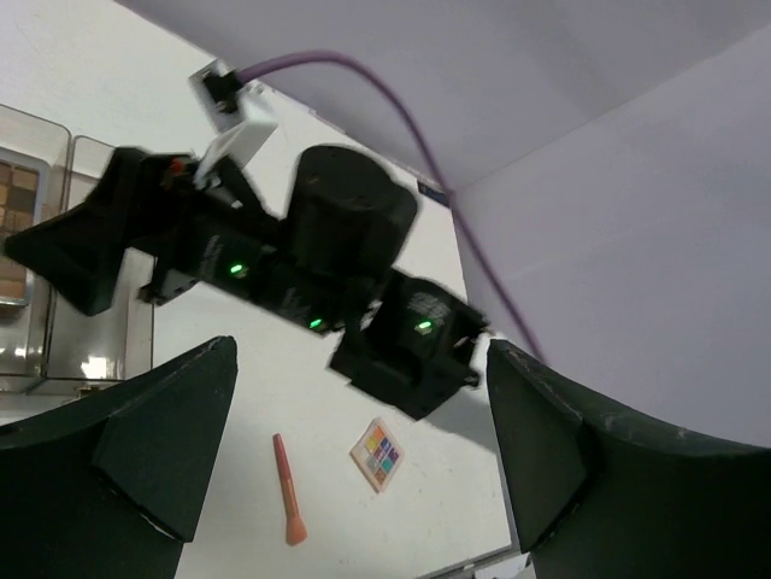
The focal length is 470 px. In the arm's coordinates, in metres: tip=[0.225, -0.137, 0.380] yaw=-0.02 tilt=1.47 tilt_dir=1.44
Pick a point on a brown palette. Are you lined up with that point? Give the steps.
Brown palette: pixel (19, 180)
Going straight down, the gripper lands at: (20, 476)
Offset right in the image ≈ -0.088 m
Offset up in the image ≈ 0.224 m
Image right, in the arm's axes = (cos(yaw), sin(yaw)) = (cos(-0.02), sin(-0.02)) = (1.000, -0.020)
Image up, in the arm's axes = (-sin(yaw), cos(yaw)) = (0.020, 1.000)
Move = offset right * image right + offset up * image up = -0.088 * (1.000, -0.020) + 0.224 * (0.020, 1.000) = (-0.084, 0.226) m
Goal = tip + move = (0.225, -0.137) + (-0.084, 0.226) = (0.141, 0.089) m
Distance to move = sqrt((-0.084)^2 + 0.226^2) = 0.241 m
Lined up (within 0.02 m)? 0.241 >= 0.02, so no
